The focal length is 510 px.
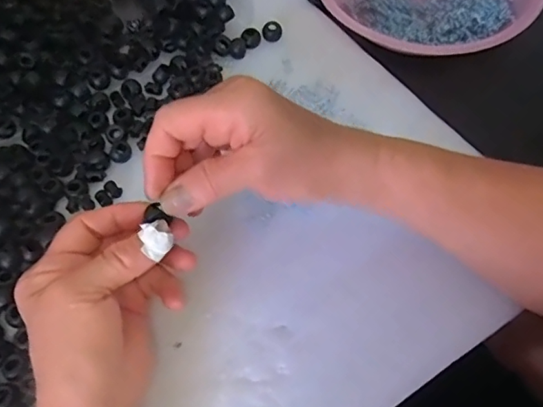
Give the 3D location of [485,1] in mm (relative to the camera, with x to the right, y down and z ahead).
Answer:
(187, -177, 461)

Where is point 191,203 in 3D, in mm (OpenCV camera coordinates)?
(-45, 0, 284)

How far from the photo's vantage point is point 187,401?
0.308 m

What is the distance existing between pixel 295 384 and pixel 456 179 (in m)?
0.155

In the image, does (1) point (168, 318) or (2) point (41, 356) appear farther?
(1) point (168, 318)

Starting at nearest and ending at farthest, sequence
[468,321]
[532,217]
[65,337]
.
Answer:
1. [65,337]
2. [532,217]
3. [468,321]

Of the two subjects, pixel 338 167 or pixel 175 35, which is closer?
pixel 338 167

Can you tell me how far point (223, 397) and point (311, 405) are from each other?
0.054m

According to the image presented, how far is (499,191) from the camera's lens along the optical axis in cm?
29.4

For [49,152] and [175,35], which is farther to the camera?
[175,35]

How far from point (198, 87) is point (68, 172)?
0.416 feet

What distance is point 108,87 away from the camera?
425 mm

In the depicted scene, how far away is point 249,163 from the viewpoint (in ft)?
0.862

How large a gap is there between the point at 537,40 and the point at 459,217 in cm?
24.7

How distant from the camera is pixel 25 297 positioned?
0.886 ft

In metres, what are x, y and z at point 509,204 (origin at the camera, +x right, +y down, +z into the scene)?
(0.133, 0.001, 0.292)

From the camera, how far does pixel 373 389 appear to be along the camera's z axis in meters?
0.316

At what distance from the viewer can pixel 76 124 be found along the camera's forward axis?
1.321 feet

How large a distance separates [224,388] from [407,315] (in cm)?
12.7

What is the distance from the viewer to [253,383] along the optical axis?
1.026 ft

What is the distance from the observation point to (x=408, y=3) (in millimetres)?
476

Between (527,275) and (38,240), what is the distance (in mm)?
319

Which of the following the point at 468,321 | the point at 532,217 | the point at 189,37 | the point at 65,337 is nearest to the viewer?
the point at 65,337
